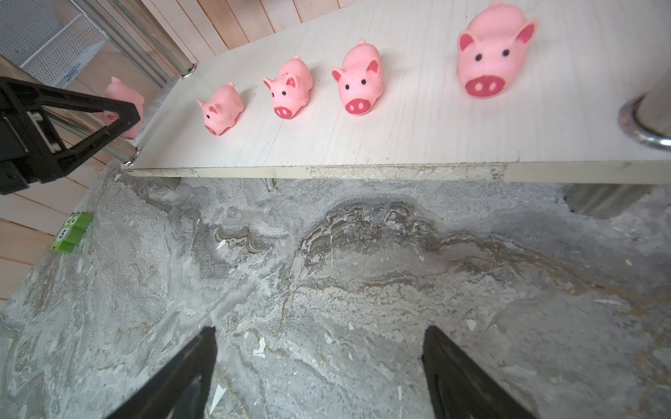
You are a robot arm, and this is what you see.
Q: If the robot finishes with the pig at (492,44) and moves on to the figurine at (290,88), is its sideways motion in the image to the left or right?
Options: right | left
A: left
Q: Would choosing the figurine be an error if the request was for whichever of the figurine and the pig is further right in the image?
Options: yes | no
A: yes
